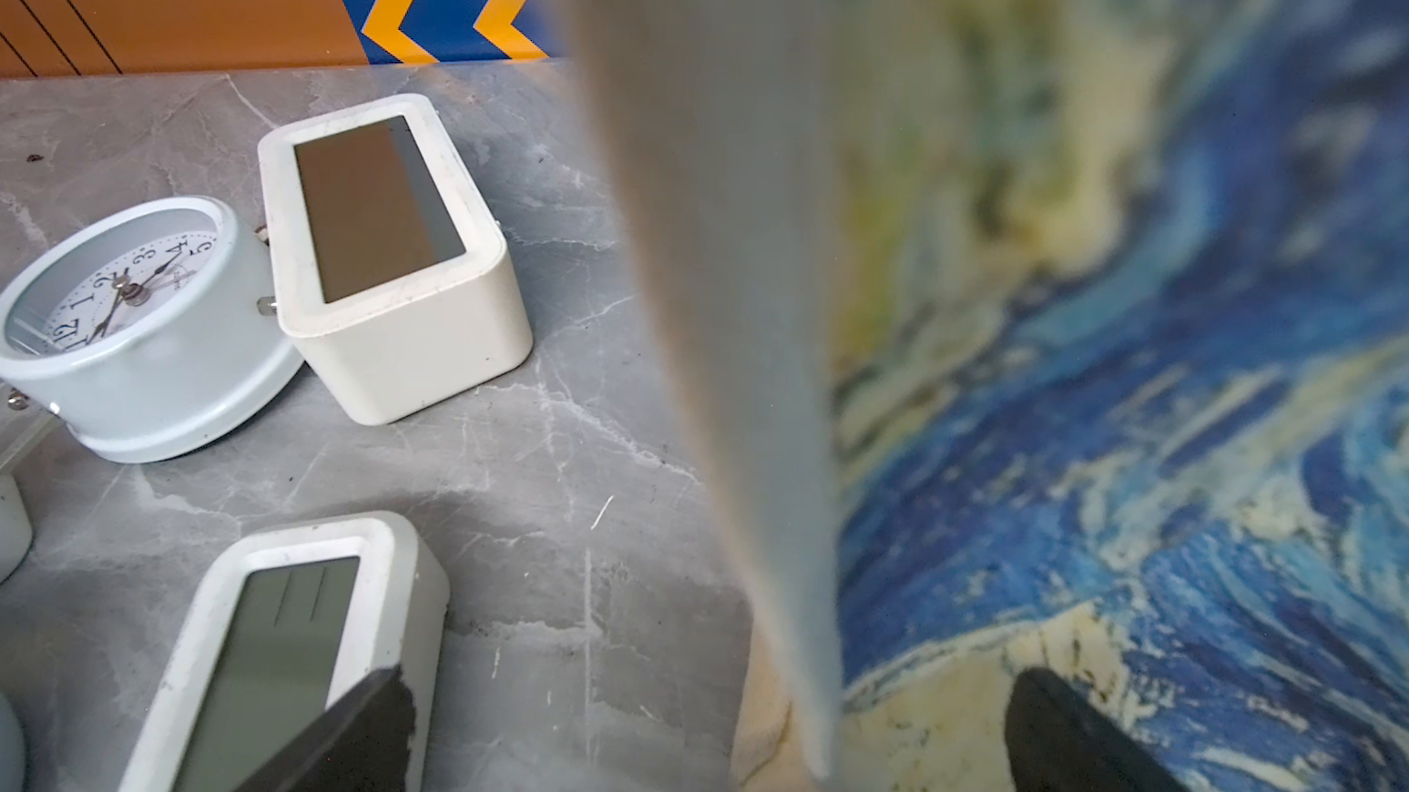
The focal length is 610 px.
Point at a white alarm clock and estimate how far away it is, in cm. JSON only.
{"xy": [128, 330], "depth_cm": 19.3}
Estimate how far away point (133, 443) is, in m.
0.212
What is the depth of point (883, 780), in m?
0.148
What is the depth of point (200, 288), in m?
0.204
